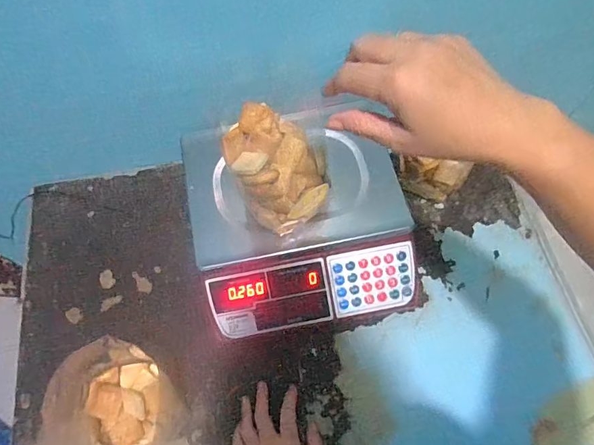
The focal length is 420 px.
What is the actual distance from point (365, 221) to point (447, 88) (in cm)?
35.8

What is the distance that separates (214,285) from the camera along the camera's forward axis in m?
0.56

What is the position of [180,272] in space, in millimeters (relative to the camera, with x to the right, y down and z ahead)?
(-182, 78, 643)

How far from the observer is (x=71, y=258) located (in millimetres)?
652

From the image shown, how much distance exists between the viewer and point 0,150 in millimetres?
719

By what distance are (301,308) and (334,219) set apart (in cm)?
14.5

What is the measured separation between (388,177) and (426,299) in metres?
0.19

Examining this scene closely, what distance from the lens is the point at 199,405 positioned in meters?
0.56

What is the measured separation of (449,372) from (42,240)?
65.2 centimetres

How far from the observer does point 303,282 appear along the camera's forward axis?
1.878 ft

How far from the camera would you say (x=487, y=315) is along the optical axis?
2.022ft

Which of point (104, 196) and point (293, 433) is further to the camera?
point (104, 196)

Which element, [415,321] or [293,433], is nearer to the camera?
[293,433]

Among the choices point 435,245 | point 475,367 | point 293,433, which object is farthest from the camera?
point 435,245

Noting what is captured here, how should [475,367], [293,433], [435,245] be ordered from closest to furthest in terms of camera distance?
[293,433]
[475,367]
[435,245]

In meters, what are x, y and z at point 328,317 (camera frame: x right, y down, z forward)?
(0.042, 0.131, 0.575)

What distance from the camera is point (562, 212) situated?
11.15 inches

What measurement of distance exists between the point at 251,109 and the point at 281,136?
0.05 metres

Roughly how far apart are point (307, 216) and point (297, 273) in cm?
8.6

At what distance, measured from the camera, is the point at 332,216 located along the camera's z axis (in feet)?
2.08

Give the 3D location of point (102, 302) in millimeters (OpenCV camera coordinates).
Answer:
(-301, 123, 632)

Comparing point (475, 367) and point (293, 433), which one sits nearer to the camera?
point (293, 433)

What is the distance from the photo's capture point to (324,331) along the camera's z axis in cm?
60.3
